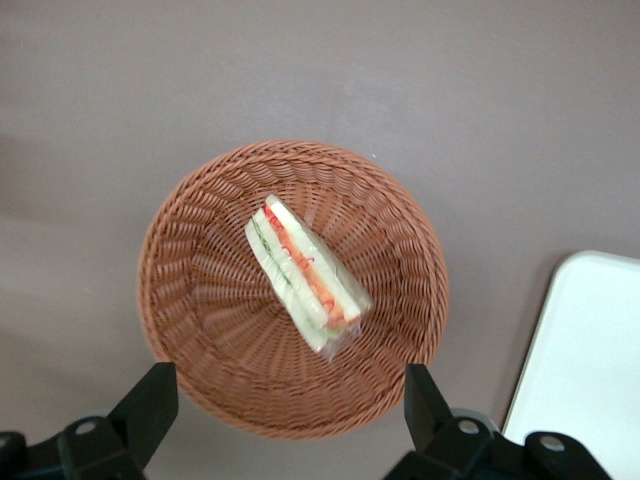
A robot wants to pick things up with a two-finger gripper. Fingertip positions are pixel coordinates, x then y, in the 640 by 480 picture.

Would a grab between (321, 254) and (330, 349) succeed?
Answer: No

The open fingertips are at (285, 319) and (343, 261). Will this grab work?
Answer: Yes

